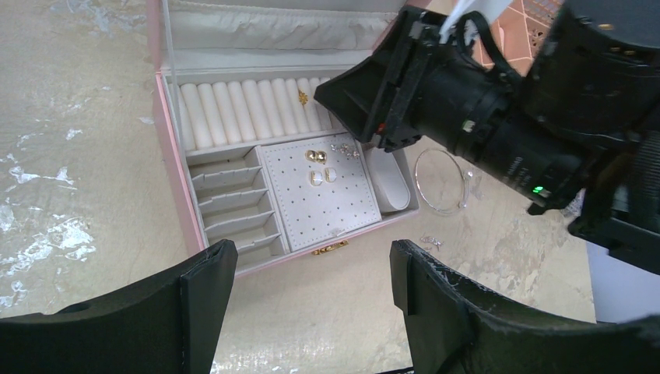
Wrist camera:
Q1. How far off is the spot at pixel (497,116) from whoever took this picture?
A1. 20.3 cm

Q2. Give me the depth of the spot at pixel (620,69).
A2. 13.3 cm

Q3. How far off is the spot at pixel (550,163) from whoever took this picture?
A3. 18.9 cm

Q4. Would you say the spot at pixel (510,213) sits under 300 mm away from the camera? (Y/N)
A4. N

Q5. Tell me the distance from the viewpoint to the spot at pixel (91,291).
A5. 27.7 cm

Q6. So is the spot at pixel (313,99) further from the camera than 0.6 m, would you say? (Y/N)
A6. N

